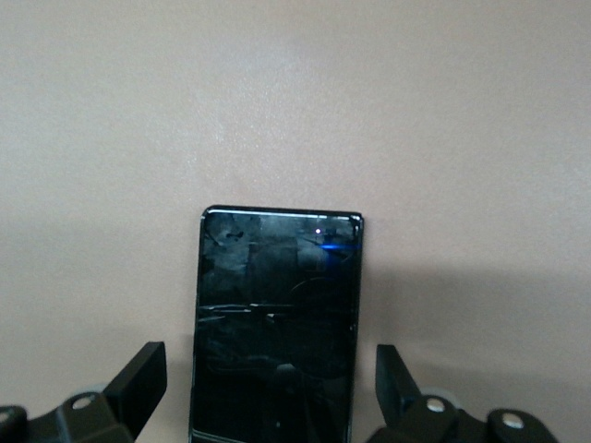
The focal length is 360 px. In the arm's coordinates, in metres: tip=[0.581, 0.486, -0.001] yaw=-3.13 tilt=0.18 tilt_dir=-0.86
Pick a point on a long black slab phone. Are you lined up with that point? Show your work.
Long black slab phone: pixel (274, 323)
Where the gripper would land: (274, 352)
Error right in the image ≈ 0.002 m
Error up in the image ≈ 0.016 m
Image right, in the arm's axes = (cos(yaw), sin(yaw)) = (cos(-3.13), sin(-3.13)) = (-1.000, -0.012)
Image up, in the arm's axes = (-sin(yaw), cos(yaw)) = (0.012, -1.000)
Move = error right · image right + error up · image up = 0.002 · (-1.000, -0.012) + 0.016 · (0.012, -1.000) = (-0.002, -0.016) m
New position = tip + move = (0.581, 0.486) + (-0.002, -0.016) = (0.579, 0.470) m
Length of the move = √((-0.002)² + (-0.016)²) = 0.016 m
Lined up (within 0.02 m)? 0.016 < 0.02, so yes
